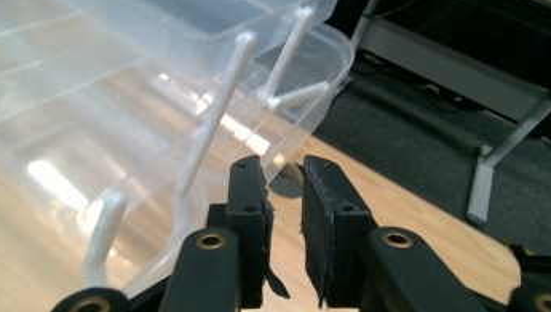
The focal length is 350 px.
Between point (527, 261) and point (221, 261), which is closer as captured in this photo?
point (221, 261)

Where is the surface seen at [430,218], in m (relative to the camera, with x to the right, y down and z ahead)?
(0.170, 0.069, 0.392)

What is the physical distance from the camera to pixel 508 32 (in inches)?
61.44

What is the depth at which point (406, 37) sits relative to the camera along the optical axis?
1.490 metres

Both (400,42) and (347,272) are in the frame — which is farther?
(400,42)

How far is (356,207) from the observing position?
80 millimetres

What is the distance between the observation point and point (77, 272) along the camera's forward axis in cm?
25.3

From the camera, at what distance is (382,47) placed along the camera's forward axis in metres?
1.563

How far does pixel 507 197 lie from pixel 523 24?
28.64 inches

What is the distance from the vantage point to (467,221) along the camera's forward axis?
4.447 ft

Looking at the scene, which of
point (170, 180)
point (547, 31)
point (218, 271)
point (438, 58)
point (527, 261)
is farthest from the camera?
point (438, 58)

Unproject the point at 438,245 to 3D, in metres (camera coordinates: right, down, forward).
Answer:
(0.168, 0.093, 0.369)

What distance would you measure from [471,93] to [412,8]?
0.478 metres

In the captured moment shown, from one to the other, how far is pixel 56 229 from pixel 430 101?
6.367 feet

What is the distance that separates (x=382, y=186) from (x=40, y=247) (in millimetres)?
343

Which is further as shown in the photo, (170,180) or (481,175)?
(481,175)

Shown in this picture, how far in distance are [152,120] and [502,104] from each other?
58.76 inches

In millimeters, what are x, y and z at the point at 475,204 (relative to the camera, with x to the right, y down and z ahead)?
(763, 184, 1374)

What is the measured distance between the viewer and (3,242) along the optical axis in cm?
25.3

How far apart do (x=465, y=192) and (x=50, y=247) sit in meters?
1.533

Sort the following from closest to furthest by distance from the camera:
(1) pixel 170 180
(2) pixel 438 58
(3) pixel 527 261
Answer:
(1) pixel 170 180, (3) pixel 527 261, (2) pixel 438 58

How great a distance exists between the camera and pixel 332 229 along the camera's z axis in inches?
3.09

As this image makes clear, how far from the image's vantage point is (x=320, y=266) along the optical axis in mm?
85
